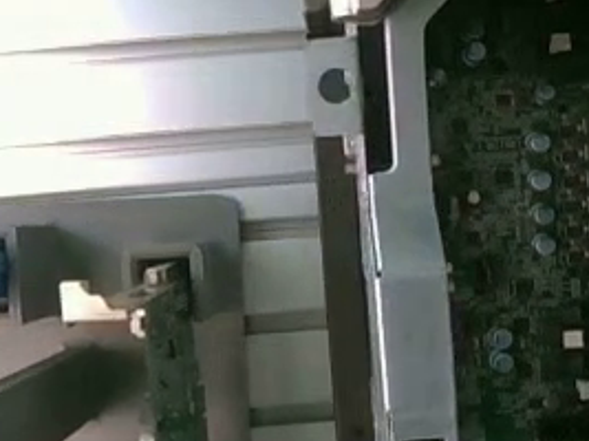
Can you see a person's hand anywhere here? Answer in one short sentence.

No, there is no person's hand in view.

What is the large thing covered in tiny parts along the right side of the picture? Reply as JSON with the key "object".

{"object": "circuit board"}

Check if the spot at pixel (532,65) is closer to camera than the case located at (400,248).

Nope

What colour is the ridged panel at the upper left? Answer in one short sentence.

The ridged panel is a pale silver-white.

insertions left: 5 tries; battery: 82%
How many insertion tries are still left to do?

5 tries

